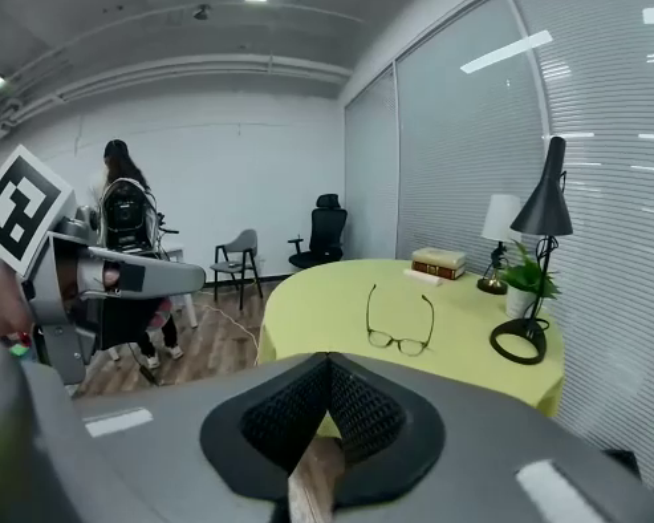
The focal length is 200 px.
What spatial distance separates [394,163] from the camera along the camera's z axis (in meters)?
1.592

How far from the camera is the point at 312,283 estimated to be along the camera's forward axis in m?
0.807

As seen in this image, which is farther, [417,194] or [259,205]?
[259,205]

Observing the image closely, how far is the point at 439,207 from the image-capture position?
1210 millimetres

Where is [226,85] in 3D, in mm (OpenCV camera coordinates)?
(-1372, -2347, 1960)

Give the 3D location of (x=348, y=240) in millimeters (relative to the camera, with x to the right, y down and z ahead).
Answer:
(291, -281, 2716)

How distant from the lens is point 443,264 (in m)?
0.838

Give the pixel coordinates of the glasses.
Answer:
(411, 347)

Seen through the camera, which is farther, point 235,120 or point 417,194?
point 235,120

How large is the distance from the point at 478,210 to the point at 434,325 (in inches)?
33.64

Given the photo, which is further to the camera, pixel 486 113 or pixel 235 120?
pixel 235 120

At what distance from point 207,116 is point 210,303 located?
2.385 metres

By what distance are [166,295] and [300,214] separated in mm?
2635

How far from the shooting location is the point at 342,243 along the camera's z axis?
2892 mm

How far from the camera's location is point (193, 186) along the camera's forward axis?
7.122 feet

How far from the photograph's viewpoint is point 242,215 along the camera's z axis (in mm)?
2448

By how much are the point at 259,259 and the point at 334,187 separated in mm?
1456

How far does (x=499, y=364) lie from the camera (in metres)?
0.321
